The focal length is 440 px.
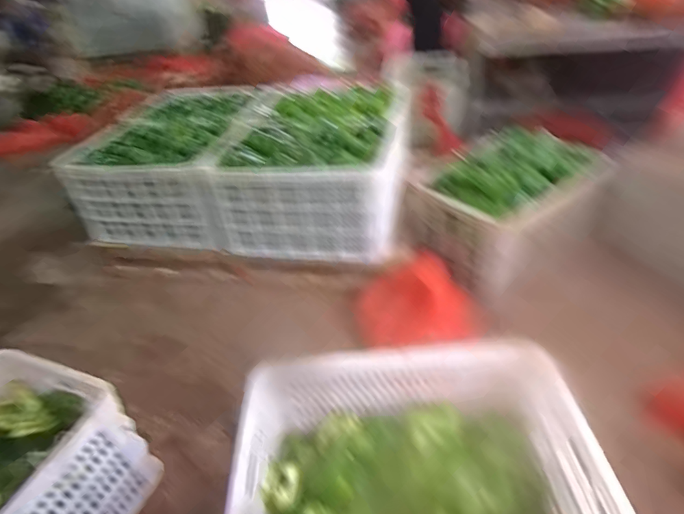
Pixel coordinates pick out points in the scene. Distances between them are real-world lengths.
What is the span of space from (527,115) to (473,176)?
1.008m

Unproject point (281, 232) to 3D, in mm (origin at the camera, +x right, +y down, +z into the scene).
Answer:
(-173, -69, 1267)

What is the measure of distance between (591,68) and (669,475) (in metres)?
1.568

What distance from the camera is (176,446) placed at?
3.410 ft

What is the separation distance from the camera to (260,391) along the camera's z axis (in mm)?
762

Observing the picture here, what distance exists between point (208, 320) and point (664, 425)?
123.4cm

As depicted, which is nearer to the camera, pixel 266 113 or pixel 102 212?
pixel 102 212

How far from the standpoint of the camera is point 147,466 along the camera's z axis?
0.903 metres

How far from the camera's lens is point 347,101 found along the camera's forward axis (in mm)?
1455

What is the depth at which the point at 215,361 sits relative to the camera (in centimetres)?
117.0

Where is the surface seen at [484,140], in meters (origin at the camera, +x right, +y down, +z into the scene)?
(0.455, -0.372, 1.424)

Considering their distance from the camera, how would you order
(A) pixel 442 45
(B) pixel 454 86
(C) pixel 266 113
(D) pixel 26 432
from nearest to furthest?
(D) pixel 26 432, (C) pixel 266 113, (B) pixel 454 86, (A) pixel 442 45

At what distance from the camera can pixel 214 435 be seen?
42.08 inches

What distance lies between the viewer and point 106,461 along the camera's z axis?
80.8 cm

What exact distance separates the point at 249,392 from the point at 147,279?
85.5cm

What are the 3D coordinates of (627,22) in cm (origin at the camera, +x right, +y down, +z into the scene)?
(103.1, -84.8, 162.8)

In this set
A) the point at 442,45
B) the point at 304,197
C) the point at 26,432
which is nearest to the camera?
the point at 26,432

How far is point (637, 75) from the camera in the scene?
5.677 feet

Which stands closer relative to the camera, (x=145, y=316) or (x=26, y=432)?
(x=26, y=432)

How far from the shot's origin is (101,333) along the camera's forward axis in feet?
4.551

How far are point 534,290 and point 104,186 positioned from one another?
124.6cm

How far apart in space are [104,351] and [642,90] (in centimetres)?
215.1

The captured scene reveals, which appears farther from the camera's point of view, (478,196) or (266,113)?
(266,113)
